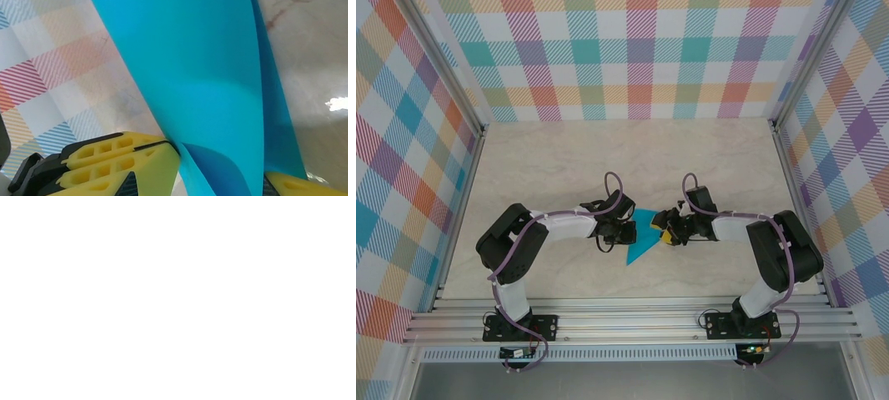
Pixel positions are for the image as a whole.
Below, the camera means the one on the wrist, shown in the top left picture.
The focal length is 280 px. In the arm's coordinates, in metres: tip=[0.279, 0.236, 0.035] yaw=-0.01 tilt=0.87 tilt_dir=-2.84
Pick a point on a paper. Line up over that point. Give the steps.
Paper: at (187, 52)
Where the gripper would land: (243, 144)
Gap right in the picture: about -0.030 m
Gap up in the picture: about 0.028 m
Picture right, in the arm's axes = (cos(yaw), sin(yaw)) = (cos(-0.01), sin(-0.01)) = (1.000, -0.010)
Picture up, in the arm's axes = (-sin(yaw), cos(yaw)) = (0.010, 1.000)
Move = gap right * picture right + gap up * picture up = -0.030 * (1.000, -0.010) + 0.028 * (0.010, 1.000) = (-0.030, 0.028) m
Goal = tip + move = (0.279, 0.236) + (-0.030, 0.028) = (0.249, 0.264) m
Length of the move = sqrt((-0.030)^2 + 0.028^2) = 0.041 m
Lined up already (within 0.02 m)? 0.041 >= 0.02, so no
